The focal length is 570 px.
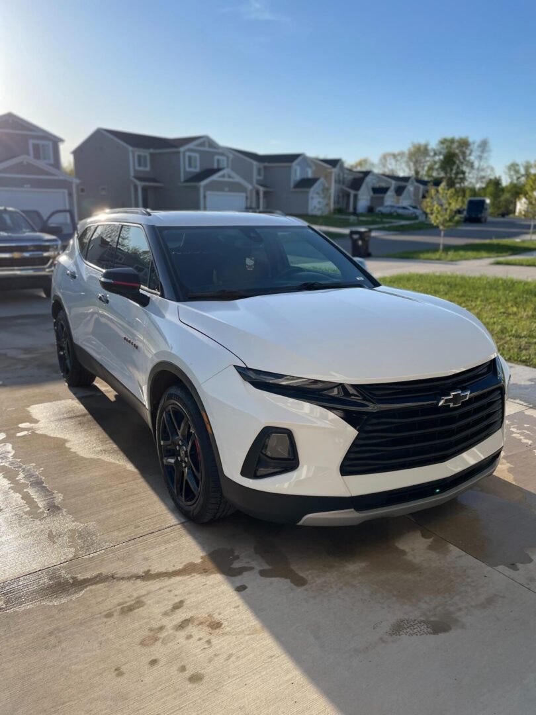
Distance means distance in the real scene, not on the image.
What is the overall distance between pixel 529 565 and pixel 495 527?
374 millimetres

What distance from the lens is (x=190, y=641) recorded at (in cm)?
250

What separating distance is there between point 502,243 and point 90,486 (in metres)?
29.8

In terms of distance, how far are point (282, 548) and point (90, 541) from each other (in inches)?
42.8

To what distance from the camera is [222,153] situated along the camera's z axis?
4756 centimetres

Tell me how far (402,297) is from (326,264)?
0.81m

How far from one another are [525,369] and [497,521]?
354 cm

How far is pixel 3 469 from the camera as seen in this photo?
409 cm

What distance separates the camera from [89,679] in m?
2.30

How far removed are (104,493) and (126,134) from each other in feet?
153

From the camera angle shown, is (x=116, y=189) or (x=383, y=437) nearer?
(x=383, y=437)

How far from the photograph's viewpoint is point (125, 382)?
423cm

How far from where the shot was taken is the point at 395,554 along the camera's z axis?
3.12 m

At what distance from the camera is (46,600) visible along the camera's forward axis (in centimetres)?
276

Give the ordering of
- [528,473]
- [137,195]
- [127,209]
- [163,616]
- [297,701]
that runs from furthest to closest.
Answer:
1. [137,195]
2. [127,209]
3. [528,473]
4. [163,616]
5. [297,701]

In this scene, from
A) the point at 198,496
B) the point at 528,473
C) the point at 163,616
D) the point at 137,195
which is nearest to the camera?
the point at 163,616

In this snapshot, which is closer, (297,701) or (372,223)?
(297,701)

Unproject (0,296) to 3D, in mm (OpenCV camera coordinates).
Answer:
(-6088, -1377, 12992)

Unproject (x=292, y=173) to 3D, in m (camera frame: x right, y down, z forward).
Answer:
(2.46, -18.23, 56.72)

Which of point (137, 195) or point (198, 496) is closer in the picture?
point (198, 496)

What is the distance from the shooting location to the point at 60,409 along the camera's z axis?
5.30 metres

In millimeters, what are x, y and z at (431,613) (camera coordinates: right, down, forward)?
(764, 1198, 2676)

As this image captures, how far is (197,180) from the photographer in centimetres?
4275
